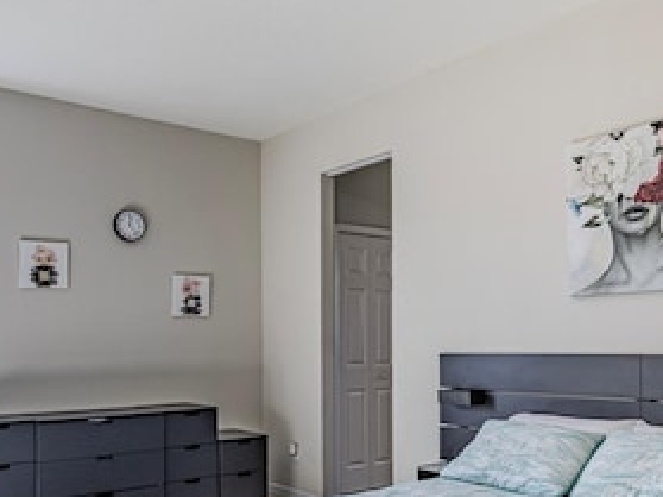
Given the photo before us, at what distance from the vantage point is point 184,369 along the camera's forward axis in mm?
5245

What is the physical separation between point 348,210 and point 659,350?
280cm

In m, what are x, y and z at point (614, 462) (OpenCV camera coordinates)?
(1.09, 0.83, 2.74)

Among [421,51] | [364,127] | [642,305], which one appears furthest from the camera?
[364,127]

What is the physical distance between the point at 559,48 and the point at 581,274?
1.15m

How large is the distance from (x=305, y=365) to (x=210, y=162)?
66.9 inches

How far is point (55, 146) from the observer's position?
190 inches

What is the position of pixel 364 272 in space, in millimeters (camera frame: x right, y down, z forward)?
(255, 206, 5676)

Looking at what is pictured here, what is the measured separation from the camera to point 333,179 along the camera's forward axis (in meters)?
5.42

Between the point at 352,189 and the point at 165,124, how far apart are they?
1.48 m

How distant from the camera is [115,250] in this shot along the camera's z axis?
5.01m

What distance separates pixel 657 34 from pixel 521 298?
135 centimetres

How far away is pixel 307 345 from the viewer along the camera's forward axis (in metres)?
5.26

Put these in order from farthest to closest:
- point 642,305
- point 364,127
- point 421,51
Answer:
1. point 364,127
2. point 421,51
3. point 642,305

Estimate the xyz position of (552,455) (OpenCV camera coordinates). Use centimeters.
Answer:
(92, 87, 296)

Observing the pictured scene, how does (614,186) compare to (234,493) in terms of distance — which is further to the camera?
(234,493)

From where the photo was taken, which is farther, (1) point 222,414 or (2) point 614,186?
(1) point 222,414

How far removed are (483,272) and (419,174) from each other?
799 mm

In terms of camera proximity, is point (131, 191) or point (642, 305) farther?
point (131, 191)

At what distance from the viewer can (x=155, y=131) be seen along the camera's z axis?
5329 mm

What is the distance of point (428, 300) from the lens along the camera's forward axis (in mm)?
4365

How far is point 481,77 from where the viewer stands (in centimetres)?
418

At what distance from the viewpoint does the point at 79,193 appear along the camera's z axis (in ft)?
16.0
